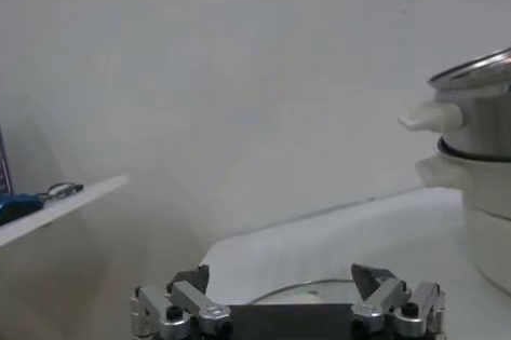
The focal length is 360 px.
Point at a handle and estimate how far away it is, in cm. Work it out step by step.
Pixel: (435, 116)
Endpoints: (404, 115), (461, 117)
Size in pixels = √((461 − 404)² + (117 − 115)²) = 57 px
Physical size ≈ 5.6 cm
Depth = focal length × physical size / size in pixels = 360 × 5.6 / 57 = 35.4 cm
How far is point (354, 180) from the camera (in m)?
0.723
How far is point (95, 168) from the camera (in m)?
0.817
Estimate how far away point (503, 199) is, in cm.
31.0
